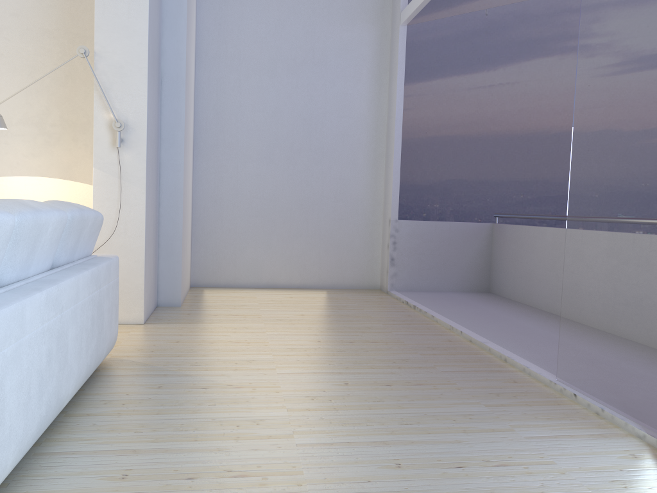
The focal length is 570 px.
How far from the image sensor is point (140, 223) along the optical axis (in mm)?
3976

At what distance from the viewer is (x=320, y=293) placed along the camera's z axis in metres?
5.79

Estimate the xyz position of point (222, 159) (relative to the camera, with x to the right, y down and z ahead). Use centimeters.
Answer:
(-110, -90, 589)

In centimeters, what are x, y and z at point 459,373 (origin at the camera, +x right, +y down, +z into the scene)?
(71, 69, 310)

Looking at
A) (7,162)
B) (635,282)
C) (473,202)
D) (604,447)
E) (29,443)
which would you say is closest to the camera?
(29,443)

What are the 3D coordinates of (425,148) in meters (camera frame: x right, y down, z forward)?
(1.61, -1.63, 9.49)

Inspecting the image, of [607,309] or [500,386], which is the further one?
[500,386]

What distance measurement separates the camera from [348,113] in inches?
239

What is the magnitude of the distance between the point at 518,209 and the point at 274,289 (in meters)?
4.35

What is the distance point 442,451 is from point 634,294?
1.06 meters

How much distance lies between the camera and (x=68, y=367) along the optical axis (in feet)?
6.99

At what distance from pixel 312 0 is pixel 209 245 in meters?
2.76

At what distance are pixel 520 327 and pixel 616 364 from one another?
1.79 meters

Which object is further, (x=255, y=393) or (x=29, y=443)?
(x=255, y=393)

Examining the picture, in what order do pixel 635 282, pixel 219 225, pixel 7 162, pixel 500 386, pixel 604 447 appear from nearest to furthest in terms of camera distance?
pixel 604 447 → pixel 635 282 → pixel 500 386 → pixel 7 162 → pixel 219 225

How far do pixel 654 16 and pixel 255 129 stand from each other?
165 inches

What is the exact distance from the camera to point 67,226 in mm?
2404

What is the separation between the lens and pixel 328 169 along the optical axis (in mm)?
6078

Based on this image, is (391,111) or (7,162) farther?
(391,111)

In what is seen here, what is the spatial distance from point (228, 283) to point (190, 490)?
14.2 ft

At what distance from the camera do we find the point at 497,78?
8.63 m

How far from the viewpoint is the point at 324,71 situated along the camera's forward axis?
600 cm

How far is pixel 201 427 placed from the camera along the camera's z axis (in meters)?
2.22
